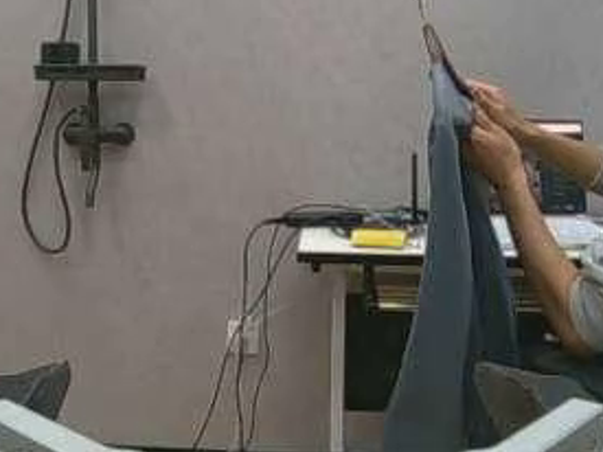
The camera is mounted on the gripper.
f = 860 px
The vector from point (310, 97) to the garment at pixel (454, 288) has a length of 1.3 meters.
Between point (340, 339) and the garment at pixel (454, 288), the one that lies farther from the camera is point (340, 339).
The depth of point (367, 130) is 2.3 meters.
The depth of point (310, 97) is 2.3 meters.
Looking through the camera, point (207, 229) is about 2.3 meters away.
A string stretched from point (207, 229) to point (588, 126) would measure 1.0 meters.
